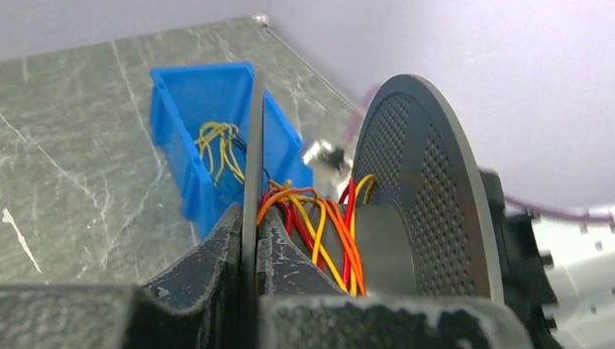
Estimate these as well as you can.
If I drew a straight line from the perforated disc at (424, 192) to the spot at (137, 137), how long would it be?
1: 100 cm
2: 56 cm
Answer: 2: 56 cm
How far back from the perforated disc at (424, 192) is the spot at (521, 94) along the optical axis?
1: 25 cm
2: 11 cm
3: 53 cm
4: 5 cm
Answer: 3: 53 cm
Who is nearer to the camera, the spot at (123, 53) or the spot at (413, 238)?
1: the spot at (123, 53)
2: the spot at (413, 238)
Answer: 2: the spot at (413, 238)
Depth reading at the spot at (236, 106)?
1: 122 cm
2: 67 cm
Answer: 2: 67 cm
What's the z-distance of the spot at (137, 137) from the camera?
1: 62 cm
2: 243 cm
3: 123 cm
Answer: 1: 62 cm
